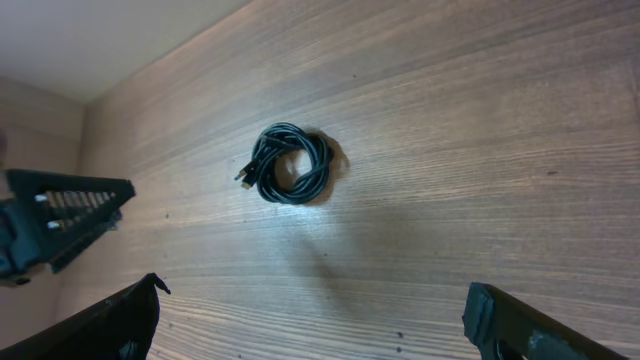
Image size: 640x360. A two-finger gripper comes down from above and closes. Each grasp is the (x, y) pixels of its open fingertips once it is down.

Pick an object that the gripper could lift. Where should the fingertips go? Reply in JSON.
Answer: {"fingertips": [[296, 156], [307, 123]]}

